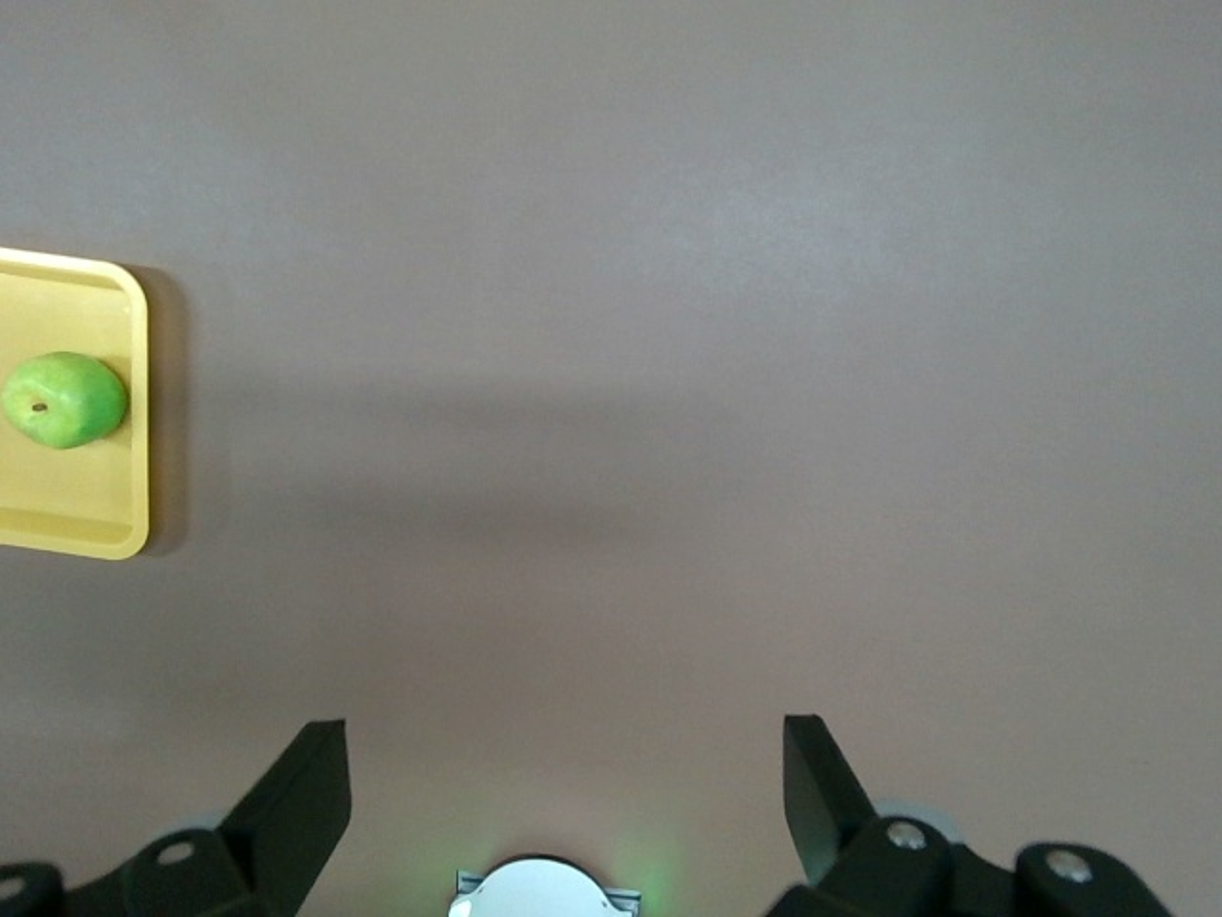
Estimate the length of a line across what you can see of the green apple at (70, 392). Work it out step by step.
Real span ~ 8.1 cm
Opposite edges: (28, 436), (100, 363)
Apparent span = sqrt((100 - 28)**2 + (436 - 363)**2) = 103 px
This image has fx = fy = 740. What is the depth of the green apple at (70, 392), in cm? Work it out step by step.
Distance = focal length * real span / apparent span = 740 * 8.1 / 103 = 58.2 cm
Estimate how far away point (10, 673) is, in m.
0.742
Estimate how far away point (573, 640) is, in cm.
68.7
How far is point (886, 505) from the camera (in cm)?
63.7
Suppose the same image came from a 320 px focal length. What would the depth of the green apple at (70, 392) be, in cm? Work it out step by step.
Distance = focal length * real span / apparent span = 320 * 8.1 / 103 = 25.2 cm
